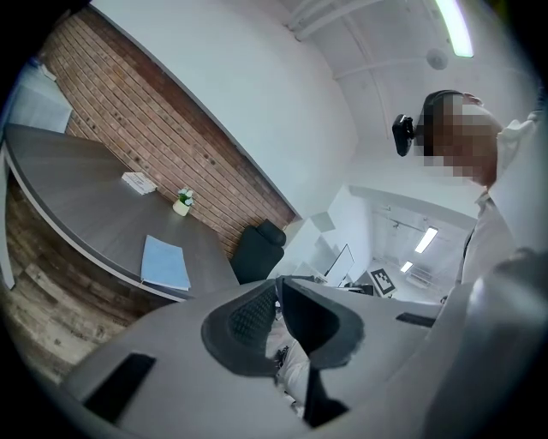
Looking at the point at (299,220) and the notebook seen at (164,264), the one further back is the point at (299,220).
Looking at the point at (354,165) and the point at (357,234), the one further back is the point at (357,234).
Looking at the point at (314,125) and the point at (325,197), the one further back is the point at (325,197).
